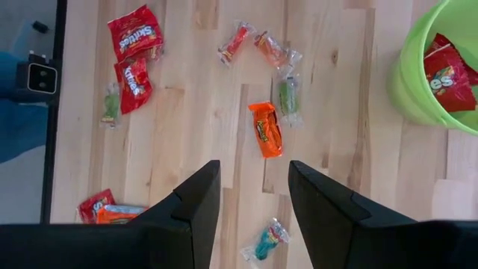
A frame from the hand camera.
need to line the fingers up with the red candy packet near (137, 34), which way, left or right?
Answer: left
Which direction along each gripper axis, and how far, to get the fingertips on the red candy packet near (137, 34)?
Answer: 16.8 centimetres left, 6.7 centimetres up, 31.1 centimetres forward
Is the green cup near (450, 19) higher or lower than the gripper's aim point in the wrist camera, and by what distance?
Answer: 7.9 centimetres up
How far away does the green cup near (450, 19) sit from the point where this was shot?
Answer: 26.0 centimetres
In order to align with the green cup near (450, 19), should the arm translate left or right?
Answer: right
